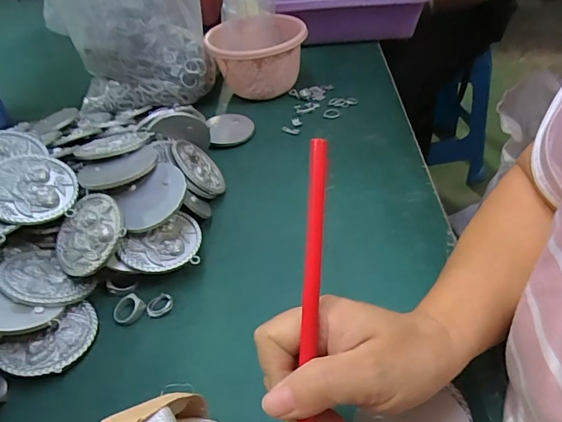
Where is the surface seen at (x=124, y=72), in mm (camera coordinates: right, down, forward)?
(-219, -195, 604)

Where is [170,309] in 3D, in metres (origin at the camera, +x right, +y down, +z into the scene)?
(-0.097, 0.087, 0.377)

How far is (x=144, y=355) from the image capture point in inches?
13.72

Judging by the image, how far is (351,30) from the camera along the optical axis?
711mm

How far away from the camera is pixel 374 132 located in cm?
54.0

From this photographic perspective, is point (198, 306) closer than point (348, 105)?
Yes

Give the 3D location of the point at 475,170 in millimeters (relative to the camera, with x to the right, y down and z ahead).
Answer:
(689, -144, 1417)

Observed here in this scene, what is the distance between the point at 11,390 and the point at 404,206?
15.00 inches

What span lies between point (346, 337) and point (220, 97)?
1.720 ft

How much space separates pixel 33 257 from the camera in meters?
0.397

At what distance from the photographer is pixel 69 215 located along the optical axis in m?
0.402

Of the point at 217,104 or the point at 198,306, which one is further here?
the point at 217,104

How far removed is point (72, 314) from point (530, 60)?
217.3 centimetres

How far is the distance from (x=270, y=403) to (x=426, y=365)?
81mm

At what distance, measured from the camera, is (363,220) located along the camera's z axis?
43.3cm

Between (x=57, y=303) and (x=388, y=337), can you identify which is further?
(x=57, y=303)

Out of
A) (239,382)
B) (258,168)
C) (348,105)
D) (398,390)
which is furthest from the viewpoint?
(348,105)

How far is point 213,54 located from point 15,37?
29.18 inches

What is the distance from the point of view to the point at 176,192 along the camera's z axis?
390 mm

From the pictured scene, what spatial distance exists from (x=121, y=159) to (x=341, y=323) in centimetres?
30.8

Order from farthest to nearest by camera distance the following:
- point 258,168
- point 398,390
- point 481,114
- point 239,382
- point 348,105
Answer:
point 481,114 → point 348,105 → point 258,168 → point 239,382 → point 398,390

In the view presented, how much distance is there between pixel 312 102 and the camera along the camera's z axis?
61.3cm

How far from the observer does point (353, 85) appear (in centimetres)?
63.2
